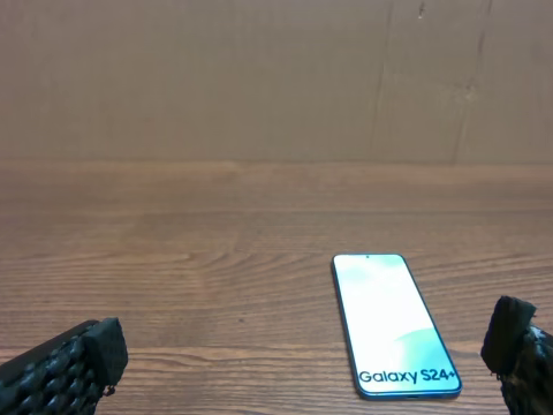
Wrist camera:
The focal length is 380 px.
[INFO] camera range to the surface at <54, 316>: 32.8 centimeters
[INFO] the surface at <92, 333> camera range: 8.6 centimeters
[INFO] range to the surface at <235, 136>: 58.7 centimeters
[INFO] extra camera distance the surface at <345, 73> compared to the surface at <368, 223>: 8.7 centimeters
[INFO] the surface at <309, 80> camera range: 54.8 centimeters
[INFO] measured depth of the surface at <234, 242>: 42.1 centimeters
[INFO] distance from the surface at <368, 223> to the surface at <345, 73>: 23.3 centimeters
